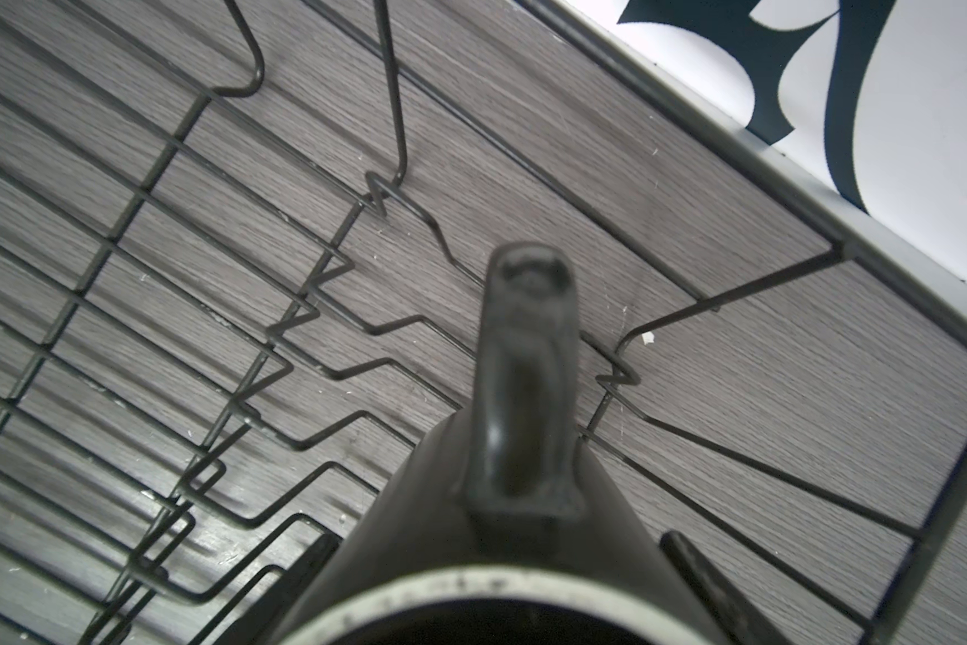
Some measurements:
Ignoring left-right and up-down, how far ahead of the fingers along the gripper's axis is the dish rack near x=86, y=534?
The dish rack near x=86, y=534: 5.6 cm.
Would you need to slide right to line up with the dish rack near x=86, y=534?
No
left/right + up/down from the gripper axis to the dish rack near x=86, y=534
Move 20.1 cm left and 7.1 cm down.
